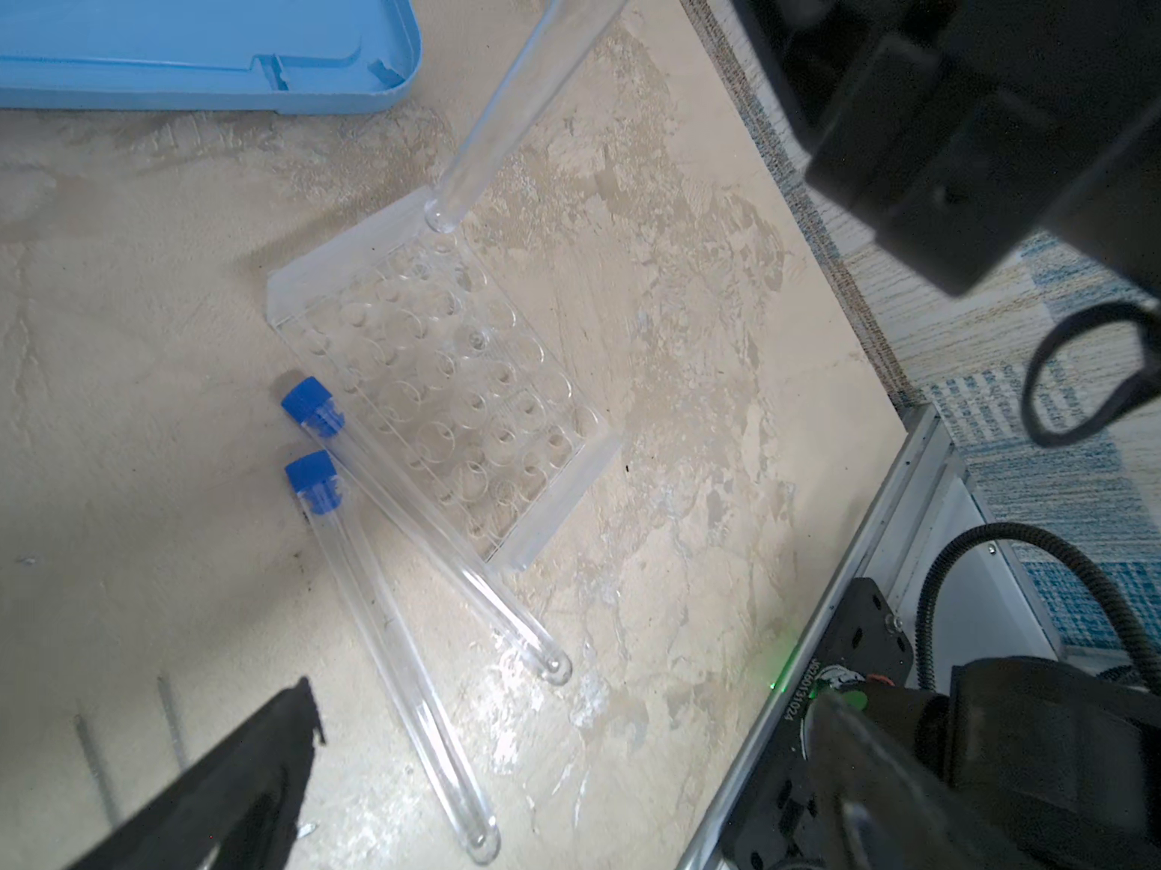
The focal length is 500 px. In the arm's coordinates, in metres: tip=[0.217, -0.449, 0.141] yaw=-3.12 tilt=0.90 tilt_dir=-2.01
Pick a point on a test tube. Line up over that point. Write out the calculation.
Test tube: at (308, 403)
Where the gripper would land: (398, 663)
Offset right in the image ≈ -0.044 m
Offset up in the image ≈ 0.088 m
Image right, in the arm's axes = (cos(yaw), sin(yaw)) = (cos(-3.12), sin(-3.12)) = (-1.000, -0.022)
Image up, in the arm's axes = (-sin(yaw), cos(yaw)) = (0.022, -1.000)
Move = offset right * image right + offset up * image up = -0.044 * (-1.000, -0.022) + 0.088 * (0.022, -1.000) = (0.046, -0.087) m
Target = tip + move = (0.217, -0.449) + (0.046, -0.087) = (0.263, -0.536) m
Length of the move = sqrt(0.046^2 + (-0.087)^2) = 0.098 m
Lined up before the move (within 0.02 m)? 0.098 >= 0.02, so no
